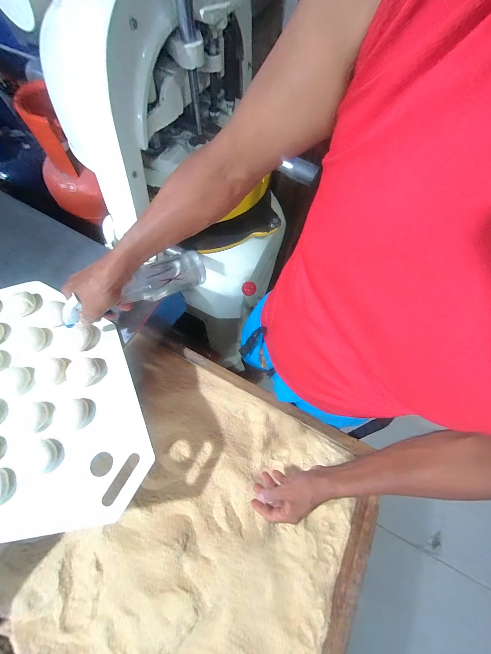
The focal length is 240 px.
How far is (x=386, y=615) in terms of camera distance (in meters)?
1.078

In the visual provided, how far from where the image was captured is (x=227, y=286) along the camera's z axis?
0.686 meters

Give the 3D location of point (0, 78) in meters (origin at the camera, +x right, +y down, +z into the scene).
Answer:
(-1.670, -1.691, 1.637)

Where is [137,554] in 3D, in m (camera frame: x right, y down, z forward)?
(-0.206, 0.433, 0.458)

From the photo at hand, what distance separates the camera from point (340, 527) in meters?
0.522

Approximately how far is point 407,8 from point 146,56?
0.397 m

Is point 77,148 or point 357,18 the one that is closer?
point 357,18

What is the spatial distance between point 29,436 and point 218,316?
0.522 meters

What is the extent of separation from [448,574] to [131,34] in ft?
6.863

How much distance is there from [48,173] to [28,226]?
39.0 cm

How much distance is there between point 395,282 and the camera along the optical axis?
175mm

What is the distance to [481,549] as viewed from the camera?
1165 mm

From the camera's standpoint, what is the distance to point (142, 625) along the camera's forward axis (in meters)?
0.430

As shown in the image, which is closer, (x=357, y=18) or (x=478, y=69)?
(x=478, y=69)

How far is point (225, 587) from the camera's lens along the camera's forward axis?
452 millimetres

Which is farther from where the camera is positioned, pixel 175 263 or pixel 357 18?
pixel 175 263

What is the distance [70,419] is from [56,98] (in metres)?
0.569

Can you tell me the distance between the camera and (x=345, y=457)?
563mm

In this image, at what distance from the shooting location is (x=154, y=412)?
0.550 m

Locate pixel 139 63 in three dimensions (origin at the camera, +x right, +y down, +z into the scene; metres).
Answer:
(-0.152, -0.376, 0.343)

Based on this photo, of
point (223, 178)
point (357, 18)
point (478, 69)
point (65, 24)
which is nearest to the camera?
point (478, 69)

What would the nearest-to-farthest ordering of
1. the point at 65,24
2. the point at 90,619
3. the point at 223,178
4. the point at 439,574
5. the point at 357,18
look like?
the point at 357,18 → the point at 223,178 → the point at 65,24 → the point at 90,619 → the point at 439,574

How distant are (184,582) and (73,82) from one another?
903mm
